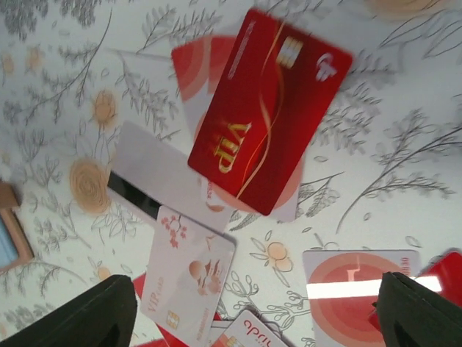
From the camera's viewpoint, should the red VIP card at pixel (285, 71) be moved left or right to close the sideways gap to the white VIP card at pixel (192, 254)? left
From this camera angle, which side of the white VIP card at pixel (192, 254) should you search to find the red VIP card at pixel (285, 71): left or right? right
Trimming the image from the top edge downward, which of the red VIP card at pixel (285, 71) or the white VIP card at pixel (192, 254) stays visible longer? the white VIP card
